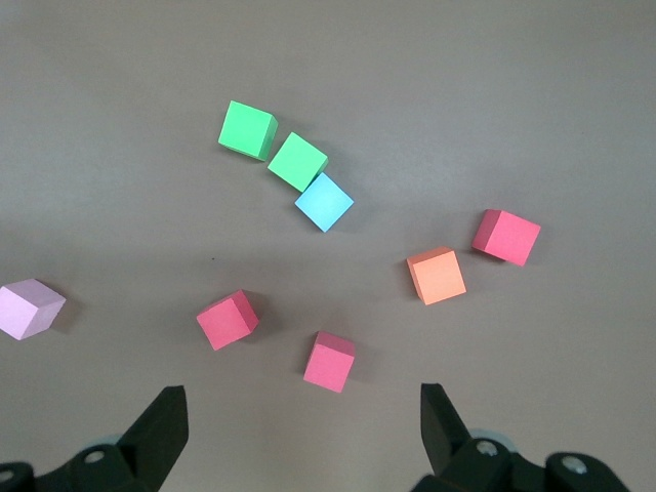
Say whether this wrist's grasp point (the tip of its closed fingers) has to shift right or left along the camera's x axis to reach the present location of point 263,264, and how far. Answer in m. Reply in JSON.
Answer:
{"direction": "left", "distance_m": 0.093}

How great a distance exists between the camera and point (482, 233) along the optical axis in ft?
1.92

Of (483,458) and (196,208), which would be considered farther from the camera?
(196,208)

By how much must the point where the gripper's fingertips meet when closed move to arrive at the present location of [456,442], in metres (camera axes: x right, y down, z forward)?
(0.047, -0.004, -0.050)

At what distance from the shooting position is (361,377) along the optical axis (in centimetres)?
63.6

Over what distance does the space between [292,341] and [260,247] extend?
15.8 cm

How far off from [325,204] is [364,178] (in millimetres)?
89

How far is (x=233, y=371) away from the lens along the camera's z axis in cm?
64.0

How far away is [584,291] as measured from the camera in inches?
24.07

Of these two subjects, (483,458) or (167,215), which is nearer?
(483,458)

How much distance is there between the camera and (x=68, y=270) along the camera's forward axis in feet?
2.05

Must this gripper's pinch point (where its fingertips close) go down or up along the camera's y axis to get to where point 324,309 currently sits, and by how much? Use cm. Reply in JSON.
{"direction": "down", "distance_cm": 3.7}

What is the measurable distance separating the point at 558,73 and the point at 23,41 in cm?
79.8

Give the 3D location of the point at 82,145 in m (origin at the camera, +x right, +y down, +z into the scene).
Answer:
(-0.382, -0.158, 0.605)

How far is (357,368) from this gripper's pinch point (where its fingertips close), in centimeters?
49.2

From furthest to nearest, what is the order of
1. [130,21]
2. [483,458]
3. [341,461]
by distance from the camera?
[341,461] → [130,21] → [483,458]

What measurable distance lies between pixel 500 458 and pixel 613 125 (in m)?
0.66

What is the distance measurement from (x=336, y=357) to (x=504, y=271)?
290mm

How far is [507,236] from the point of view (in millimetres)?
549

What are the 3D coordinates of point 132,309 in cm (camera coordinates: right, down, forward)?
(-31.6, 9.8, 63.1)

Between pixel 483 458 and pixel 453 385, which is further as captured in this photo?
pixel 453 385

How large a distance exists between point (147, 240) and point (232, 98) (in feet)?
0.84

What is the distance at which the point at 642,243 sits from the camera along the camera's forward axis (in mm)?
601

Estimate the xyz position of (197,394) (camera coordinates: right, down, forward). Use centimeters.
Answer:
(-21.8, 23.9, 64.5)

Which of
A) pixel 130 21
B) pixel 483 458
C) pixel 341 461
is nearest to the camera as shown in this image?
pixel 483 458

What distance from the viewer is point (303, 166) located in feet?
1.78

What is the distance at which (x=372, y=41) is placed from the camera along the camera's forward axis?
579mm
